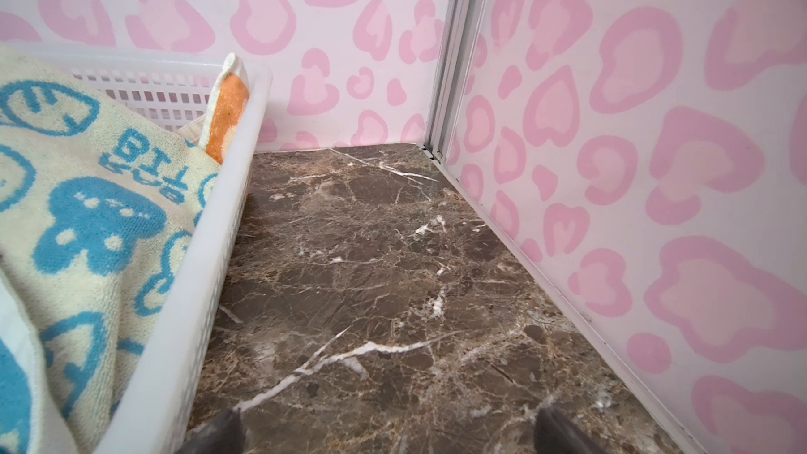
the white basket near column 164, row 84 fingertip range - 41.5 centimetres
TCP advance needed to reach the cloth near column 86, row 188 - 10.3 centimetres
gripper-frame up/down to the cloth near column 86, row 188 - 4.3 centimetres up
L/R offset from the gripper to the cloth near column 86, row 188 - 16.4 centimetres left
